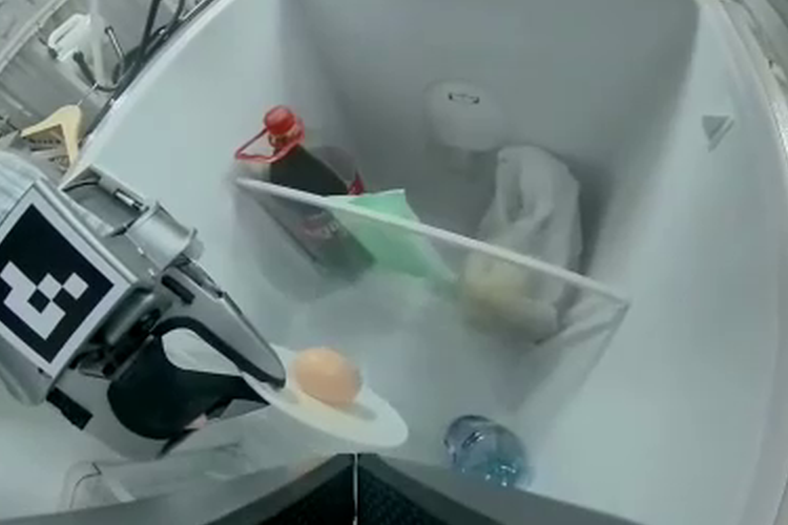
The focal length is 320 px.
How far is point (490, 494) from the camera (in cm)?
7.4
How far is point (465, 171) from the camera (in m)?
0.44
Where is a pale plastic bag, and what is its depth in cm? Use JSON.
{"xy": [534, 208], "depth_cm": 33.3}
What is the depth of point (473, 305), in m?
0.40
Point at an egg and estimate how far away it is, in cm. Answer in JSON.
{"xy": [324, 372], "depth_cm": 23.6}
